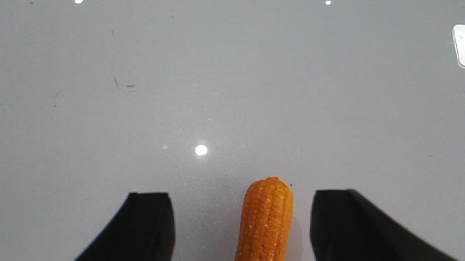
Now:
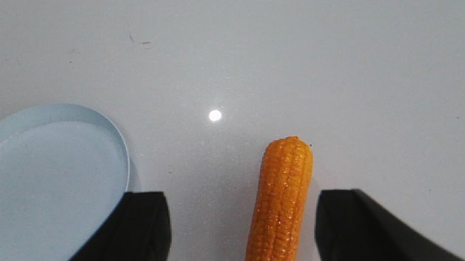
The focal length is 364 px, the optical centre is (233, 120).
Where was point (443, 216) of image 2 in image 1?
hidden
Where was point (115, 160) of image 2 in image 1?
[97, 204]
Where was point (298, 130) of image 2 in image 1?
[278, 171]
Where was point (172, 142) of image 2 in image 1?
[154, 184]
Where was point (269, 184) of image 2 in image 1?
[251, 226]
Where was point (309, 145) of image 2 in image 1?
[290, 185]
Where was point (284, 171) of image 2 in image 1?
[265, 212]
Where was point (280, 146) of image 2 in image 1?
[261, 187]
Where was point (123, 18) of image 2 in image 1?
[108, 62]
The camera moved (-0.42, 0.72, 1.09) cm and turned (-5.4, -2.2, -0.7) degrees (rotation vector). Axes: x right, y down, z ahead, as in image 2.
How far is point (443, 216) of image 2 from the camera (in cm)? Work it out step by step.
In image 1: hidden, so can't triangulate
Depth ~ 31.6 cm
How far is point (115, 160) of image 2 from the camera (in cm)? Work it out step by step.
In image 1: (97, 204)
Lens distortion: small
Without the rotation = (97, 204) rotated by (5.4, 2.2, 0.7) degrees = (114, 166)
Shift in y = 166 - 160 = 6 px, too small to triangulate
Depth ~ 37.2 cm
